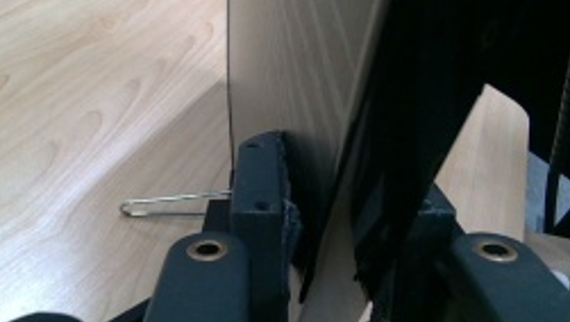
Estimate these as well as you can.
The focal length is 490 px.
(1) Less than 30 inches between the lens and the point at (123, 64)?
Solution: yes
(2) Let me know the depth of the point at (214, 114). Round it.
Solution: 15 inches
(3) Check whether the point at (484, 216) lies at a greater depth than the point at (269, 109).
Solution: yes
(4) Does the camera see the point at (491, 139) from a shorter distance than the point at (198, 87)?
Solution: no
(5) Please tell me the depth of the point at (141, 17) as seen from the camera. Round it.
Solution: 17 inches
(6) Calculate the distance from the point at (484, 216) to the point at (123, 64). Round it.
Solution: 13 inches
